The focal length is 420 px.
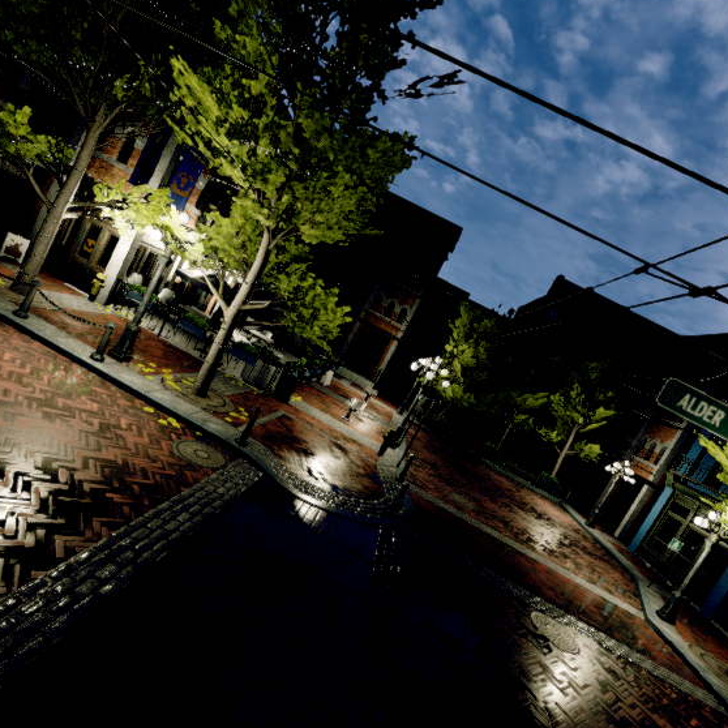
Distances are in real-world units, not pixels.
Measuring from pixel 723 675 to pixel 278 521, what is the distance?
11645 mm

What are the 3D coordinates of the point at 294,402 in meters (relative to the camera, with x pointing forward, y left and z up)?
(14.23, 2.38, -1.33)

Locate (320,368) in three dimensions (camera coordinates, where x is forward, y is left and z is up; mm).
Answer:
(17950, 1871, -223)

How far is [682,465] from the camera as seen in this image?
58.0ft

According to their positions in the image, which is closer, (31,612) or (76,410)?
(31,612)

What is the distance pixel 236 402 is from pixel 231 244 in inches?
160

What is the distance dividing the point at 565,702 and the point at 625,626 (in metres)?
5.59

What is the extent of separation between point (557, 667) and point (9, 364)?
10.6 m

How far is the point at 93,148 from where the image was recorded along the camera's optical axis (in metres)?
10.7

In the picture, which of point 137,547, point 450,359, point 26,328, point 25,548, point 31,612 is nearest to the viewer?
point 31,612

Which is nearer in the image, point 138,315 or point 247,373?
point 138,315

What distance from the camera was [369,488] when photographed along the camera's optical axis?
1029 cm

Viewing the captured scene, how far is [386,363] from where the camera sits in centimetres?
2939

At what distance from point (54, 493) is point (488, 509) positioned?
12.7m

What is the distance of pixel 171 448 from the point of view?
735 cm

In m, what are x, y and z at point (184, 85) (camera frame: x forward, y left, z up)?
(8.80, 3.68, 5.70)

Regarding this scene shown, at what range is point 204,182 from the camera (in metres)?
15.7

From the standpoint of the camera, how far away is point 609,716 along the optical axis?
20.1 ft

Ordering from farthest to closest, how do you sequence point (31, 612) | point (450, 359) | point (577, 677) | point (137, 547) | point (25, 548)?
point (450, 359)
point (577, 677)
point (137, 547)
point (25, 548)
point (31, 612)

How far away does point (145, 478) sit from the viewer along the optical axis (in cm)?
611

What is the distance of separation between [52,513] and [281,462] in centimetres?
464

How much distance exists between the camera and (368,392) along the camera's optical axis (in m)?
22.1

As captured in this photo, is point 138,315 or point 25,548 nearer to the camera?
point 25,548
